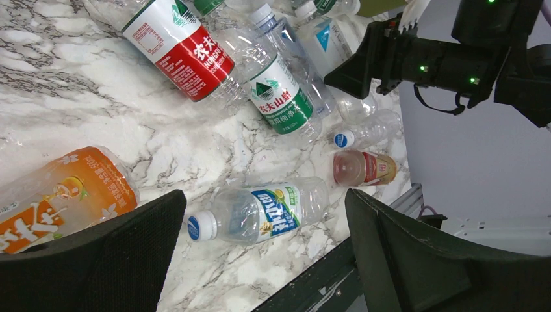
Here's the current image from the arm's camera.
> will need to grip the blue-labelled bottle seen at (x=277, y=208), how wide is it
Approximately 62 millimetres.
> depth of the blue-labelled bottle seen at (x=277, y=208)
Approximately 324 millimetres.
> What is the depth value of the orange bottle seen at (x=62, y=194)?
Approximately 185 millimetres.
